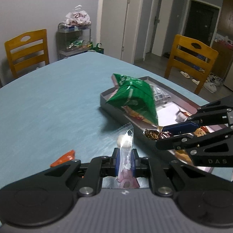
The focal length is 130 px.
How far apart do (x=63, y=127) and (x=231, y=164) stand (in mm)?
311

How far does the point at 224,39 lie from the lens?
2147 millimetres

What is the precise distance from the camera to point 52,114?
31.8 centimetres

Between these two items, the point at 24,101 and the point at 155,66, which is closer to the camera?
the point at 24,101

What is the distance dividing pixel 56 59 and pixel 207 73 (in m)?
1.59

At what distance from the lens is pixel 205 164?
0.11m

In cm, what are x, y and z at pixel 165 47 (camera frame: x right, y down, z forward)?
(132.8, -189.5, 312.6)

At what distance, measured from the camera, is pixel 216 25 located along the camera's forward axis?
6.972 ft

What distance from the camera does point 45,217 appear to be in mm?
36

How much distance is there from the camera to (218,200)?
0.04 meters

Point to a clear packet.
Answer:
[126,143]

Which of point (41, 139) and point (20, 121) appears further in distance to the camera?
point (20, 121)

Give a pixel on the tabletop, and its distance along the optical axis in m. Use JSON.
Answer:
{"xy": [41, 107], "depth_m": 0.337}

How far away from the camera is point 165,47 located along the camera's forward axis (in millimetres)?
3099

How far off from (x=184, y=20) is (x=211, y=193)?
4.32 m

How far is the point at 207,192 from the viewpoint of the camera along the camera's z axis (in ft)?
0.15

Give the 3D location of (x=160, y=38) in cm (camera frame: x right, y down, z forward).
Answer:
(113.0, -206.3, 294.3)

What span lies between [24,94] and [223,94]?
3.19 meters
